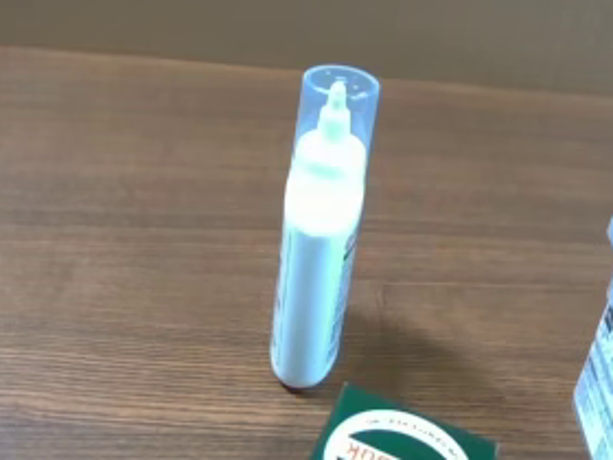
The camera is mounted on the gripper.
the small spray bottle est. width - 28 millimeters
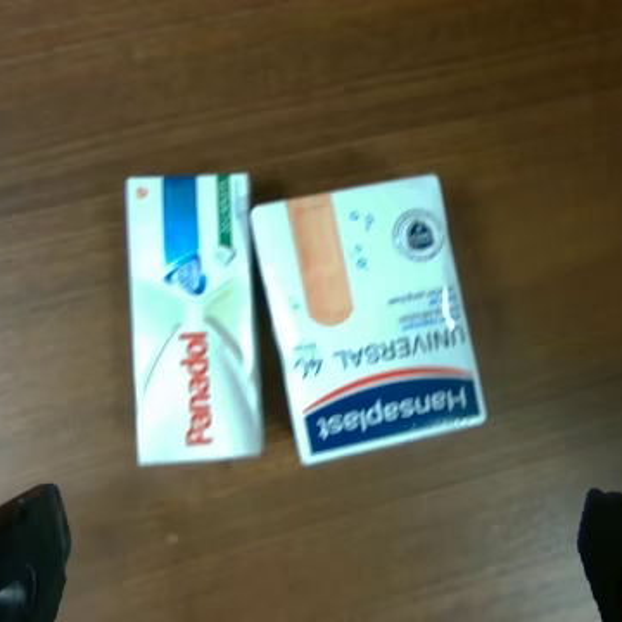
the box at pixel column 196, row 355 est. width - 49 millimeters
